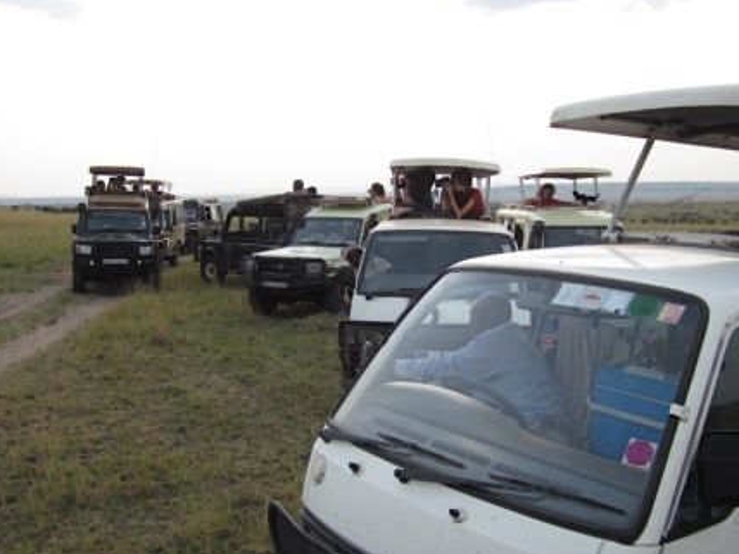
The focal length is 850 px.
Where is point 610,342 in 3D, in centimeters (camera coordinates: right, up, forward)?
(84, -23, 296)

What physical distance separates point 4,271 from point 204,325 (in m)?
12.9

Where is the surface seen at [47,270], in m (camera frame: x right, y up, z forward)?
(-9.57, 0.19, 25.50)

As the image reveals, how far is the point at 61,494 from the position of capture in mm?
5769

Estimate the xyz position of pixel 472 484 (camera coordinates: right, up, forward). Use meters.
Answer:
(0.32, -0.65, 2.64)

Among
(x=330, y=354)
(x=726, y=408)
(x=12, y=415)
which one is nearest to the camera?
(x=726, y=408)

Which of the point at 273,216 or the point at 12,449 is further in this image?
the point at 273,216

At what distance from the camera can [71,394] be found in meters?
8.98

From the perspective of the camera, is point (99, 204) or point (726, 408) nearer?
point (726, 408)

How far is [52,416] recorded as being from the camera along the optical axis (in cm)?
805

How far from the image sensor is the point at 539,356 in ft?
10.3

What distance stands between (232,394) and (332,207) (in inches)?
307

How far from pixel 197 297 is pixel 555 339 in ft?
48.7

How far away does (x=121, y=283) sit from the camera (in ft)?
67.9

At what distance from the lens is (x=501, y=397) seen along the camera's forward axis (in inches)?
121

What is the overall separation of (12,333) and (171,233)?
1228 centimetres

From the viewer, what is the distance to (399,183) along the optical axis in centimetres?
1194

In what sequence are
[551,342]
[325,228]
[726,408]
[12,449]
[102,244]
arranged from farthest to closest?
[102,244] → [325,228] → [12,449] → [551,342] → [726,408]

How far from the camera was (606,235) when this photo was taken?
435 centimetres

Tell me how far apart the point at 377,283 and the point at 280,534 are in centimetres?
559

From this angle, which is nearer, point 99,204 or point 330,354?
point 330,354

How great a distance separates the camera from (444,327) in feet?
11.7

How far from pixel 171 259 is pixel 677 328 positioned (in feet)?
79.3
